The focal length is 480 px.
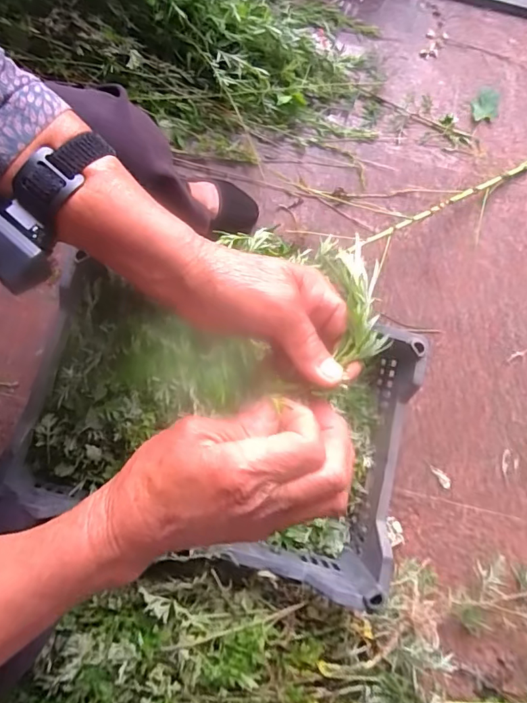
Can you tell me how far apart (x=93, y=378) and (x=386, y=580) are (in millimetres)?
450

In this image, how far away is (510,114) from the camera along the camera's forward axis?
2.913ft

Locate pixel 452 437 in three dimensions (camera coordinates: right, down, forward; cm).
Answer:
(29.8, 11.3, 89.0)

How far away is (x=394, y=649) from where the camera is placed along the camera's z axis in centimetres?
79.9

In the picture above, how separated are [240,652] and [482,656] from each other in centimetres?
40.6

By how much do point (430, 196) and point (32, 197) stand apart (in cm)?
76.2

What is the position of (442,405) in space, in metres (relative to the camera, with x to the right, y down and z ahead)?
(0.287, 0.064, 0.890)

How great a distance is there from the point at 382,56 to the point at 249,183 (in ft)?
1.194

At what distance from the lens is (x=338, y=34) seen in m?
0.820

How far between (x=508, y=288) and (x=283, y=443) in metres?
0.777

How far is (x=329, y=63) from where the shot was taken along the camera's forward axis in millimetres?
791

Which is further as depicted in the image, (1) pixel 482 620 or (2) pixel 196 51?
(1) pixel 482 620

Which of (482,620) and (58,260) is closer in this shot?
(58,260)

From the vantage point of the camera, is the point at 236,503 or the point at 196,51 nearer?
the point at 236,503

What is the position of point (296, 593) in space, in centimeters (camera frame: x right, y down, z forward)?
(3.4, 31.5, 78.9)

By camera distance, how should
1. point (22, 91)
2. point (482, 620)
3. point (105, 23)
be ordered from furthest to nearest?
point (482, 620) > point (105, 23) > point (22, 91)

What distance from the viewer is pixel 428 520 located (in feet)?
2.885

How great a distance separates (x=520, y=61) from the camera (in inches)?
34.62

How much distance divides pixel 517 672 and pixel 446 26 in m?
1.083

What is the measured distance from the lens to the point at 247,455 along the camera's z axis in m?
0.268

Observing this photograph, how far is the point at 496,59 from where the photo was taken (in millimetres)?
875

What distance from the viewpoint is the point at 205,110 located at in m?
0.769

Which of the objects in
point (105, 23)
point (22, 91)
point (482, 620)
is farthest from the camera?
point (482, 620)
